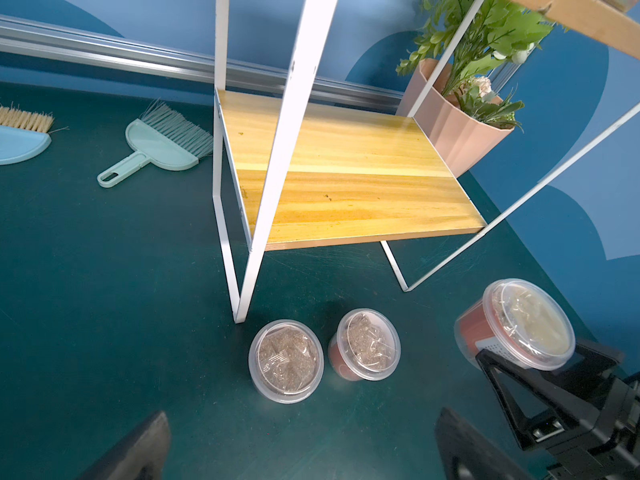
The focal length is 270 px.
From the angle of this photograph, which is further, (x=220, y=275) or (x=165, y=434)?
(x=220, y=275)

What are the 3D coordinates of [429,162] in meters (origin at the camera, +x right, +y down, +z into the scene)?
(0.140, -0.093, 0.367)

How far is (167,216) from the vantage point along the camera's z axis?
36.3 cm

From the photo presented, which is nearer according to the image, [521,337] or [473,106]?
[521,337]

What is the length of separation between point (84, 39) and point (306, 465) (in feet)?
1.932

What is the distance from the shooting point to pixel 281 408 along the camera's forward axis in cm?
28.7

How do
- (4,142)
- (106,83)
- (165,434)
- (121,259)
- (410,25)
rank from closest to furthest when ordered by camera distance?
(165,434) < (121,259) < (4,142) < (106,83) < (410,25)

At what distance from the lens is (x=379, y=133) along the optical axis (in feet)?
1.197

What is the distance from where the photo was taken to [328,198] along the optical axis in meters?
0.261

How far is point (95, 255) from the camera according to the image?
30.2 cm

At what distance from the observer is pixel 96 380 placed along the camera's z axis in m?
0.241

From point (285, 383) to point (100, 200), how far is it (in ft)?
1.077

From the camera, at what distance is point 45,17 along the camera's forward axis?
371 millimetres

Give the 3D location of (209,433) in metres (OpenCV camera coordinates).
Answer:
(-0.112, 0.182, 0.251)

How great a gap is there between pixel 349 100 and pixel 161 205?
0.419m

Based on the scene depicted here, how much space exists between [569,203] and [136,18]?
2.880ft

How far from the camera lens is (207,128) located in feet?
1.582

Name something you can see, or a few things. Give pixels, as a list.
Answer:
- round clear-plastic seed container (522, 321)
